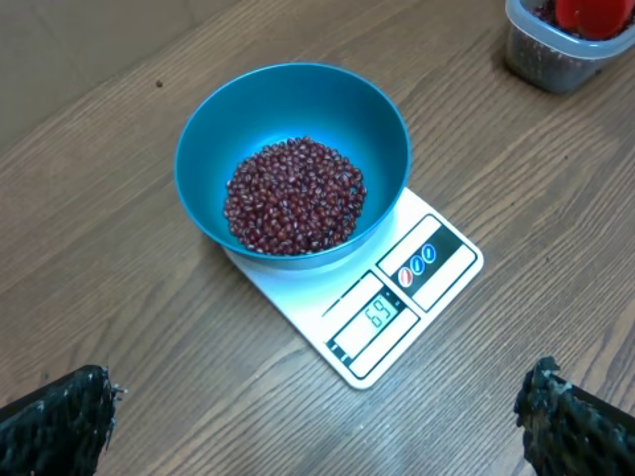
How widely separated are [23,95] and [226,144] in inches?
10.01

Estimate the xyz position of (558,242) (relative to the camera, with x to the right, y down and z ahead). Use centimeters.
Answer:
(20.9, 0.4, 36.7)

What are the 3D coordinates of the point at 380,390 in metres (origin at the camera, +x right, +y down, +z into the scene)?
(0.048, 0.116, 0.325)

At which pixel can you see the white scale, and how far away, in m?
(454, 258), 0.349 m

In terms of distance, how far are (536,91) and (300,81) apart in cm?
25.9

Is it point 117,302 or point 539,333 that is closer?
point 539,333

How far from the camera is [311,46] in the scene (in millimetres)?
489

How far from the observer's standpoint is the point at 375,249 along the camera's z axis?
351 mm

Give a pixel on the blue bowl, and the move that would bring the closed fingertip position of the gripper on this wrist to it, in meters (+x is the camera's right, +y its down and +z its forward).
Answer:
(203,146), offset (-0.089, -0.105, 0.240)

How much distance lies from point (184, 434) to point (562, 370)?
0.952 ft

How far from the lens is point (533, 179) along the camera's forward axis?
396 mm

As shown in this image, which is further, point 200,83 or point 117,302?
point 200,83

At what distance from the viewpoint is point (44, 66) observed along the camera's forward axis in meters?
0.439

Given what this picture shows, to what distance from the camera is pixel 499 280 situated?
356 mm

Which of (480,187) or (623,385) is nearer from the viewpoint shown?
(623,385)

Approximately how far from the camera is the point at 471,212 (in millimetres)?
385

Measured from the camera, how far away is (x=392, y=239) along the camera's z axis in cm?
35.4

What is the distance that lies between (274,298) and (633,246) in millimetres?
307

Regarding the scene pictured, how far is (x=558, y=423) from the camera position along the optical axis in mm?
82
